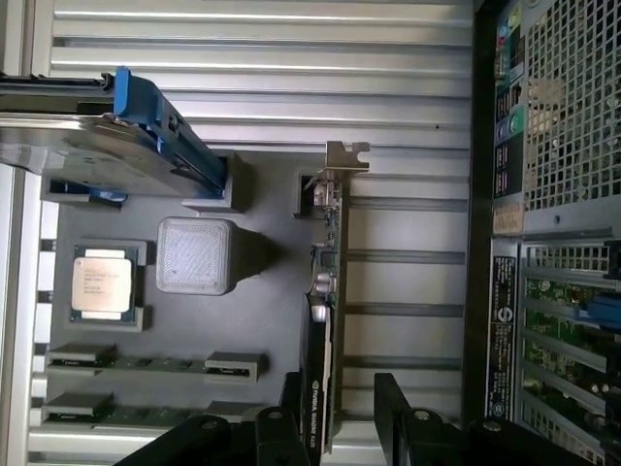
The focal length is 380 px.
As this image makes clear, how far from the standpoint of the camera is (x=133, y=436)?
10.90 inches

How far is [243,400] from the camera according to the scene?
0.915ft

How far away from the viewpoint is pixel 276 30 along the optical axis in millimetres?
297

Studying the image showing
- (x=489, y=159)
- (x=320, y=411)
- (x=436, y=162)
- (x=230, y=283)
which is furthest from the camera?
(x=436, y=162)

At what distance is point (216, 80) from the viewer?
0.974ft

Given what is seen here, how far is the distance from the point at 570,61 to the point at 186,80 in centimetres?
25.4

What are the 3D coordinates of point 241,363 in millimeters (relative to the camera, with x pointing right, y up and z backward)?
(-46, -85, -258)

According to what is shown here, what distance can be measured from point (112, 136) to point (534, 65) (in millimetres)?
229

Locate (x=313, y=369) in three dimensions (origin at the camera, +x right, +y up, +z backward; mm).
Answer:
(2, -71, -205)

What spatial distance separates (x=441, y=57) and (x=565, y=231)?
175 mm

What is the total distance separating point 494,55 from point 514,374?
22.3 cm

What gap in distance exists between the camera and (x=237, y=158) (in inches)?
10.00

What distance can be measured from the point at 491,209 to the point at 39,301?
0.345m

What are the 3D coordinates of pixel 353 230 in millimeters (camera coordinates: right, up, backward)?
(33, 5, -289)

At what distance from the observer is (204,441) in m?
0.084

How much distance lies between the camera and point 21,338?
0.954 feet

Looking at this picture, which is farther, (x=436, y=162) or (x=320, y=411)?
(x=436, y=162)

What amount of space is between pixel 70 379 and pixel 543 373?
1.069 feet

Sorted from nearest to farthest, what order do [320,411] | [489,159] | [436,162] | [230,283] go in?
[230,283] → [320,411] → [489,159] → [436,162]

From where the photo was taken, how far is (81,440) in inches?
11.18

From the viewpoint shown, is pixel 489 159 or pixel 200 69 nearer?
pixel 489 159

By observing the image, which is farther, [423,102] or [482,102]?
[423,102]

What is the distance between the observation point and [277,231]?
285mm
